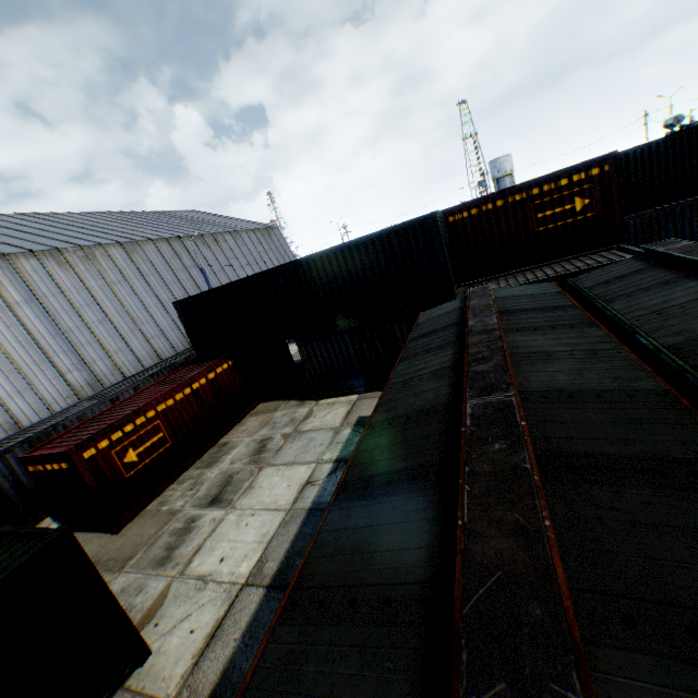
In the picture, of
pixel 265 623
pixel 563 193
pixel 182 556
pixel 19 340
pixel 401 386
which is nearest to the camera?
pixel 401 386

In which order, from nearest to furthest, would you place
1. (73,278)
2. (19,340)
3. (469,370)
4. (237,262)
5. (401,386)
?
(469,370), (401,386), (19,340), (73,278), (237,262)

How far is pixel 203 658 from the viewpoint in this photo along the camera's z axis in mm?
6109

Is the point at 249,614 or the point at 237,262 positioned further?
the point at 237,262

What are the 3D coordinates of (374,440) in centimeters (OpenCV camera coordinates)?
(31, 110, 421)

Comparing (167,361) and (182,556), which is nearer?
(182,556)

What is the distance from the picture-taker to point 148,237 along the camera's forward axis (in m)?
28.3

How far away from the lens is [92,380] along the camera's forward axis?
20.6 metres

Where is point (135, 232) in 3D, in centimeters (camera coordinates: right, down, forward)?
(-1814, -988, 2969)

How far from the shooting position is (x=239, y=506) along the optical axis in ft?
32.7

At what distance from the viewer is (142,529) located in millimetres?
10422

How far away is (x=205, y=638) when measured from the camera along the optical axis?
6.45 m

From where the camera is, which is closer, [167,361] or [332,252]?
[332,252]

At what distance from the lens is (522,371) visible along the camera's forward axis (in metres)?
4.33

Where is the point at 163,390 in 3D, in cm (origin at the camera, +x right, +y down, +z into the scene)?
(-736, 166, 1382)

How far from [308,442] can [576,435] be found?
1013 centimetres

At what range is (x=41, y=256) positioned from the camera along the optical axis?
2103cm

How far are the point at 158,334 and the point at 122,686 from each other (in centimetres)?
2283

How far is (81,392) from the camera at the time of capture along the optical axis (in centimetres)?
1989

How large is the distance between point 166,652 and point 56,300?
21.7m

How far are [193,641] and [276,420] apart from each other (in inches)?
347

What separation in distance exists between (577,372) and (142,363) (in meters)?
25.4

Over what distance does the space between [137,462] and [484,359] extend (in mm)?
11829
